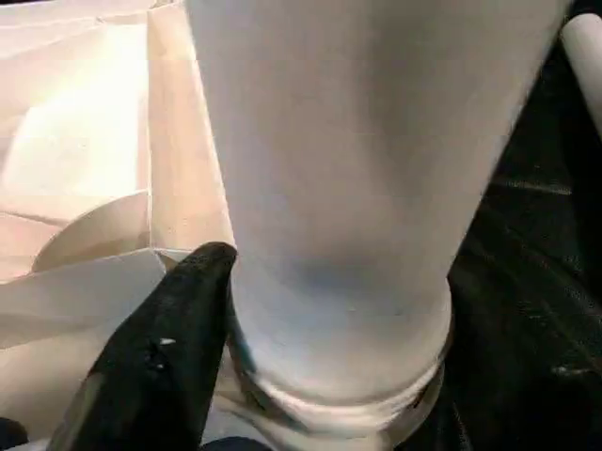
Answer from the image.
### Say how far the point at (561, 67) is from the point at (347, 402).
A) 27.0 cm B) 41.2 cm C) 62.9 cm D) 96.1 cm
A)

### Using depth, how far is the point at (65, 46) from the point at (345, 407)?
A) 25.4 cm B) 7.7 cm C) 13.9 cm D) 46.1 cm
D)

### depth of the point at (65, 46)
A) 38.6 cm B) 64.7 cm C) 23.0 cm
A)

### what is distance of the point at (347, 402) to the camera
A) 5.4 cm B) 12.7 cm C) 8.3 cm
C)

### Is distance camera to the point at (345, 407) smaller than 5 cm?
A) Yes B) No
B)

### Estimate depth: the point at (561, 67).
A) 13.5 cm B) 24.3 cm
B)

### Depth reading at the point at (360, 404)?
A) 8.3 cm B) 16.4 cm C) 32.5 cm
A)

